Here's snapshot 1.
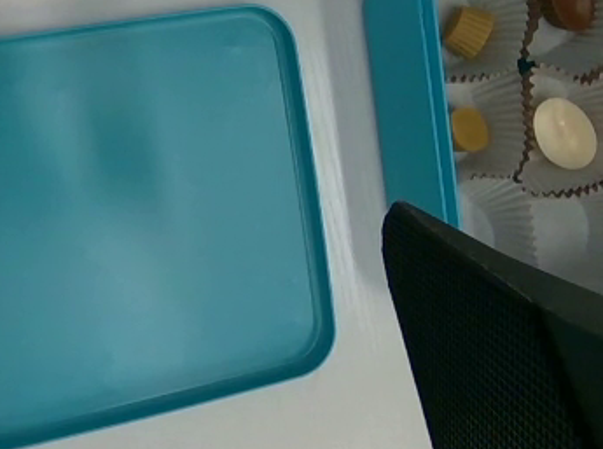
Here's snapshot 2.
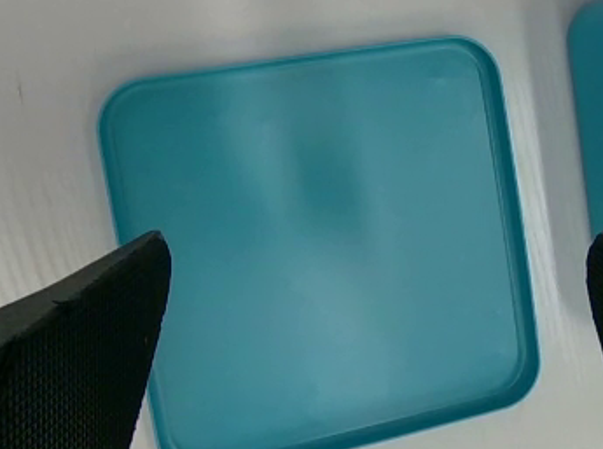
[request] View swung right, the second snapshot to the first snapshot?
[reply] yes
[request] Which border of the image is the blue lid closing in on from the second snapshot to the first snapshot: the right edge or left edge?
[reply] left edge
